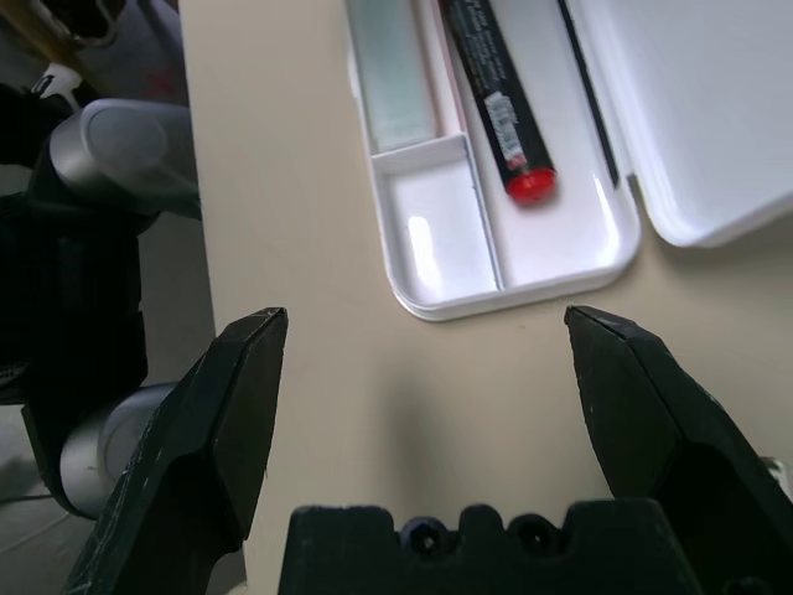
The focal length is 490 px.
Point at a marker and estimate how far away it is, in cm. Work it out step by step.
Location: (522, 155)
Endpoints: (477, 106), (522, 90)
Apparent size = √((522 − 477)² + (106 − 90)²) = 48 px
Actual size ≈ 1.7 cm
Distance = focal length × actual size / apparent size = 490 × 1.7 / 48 = 17.4 cm
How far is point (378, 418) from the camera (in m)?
0.175
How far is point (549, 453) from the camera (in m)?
0.161
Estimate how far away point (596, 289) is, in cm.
17.0
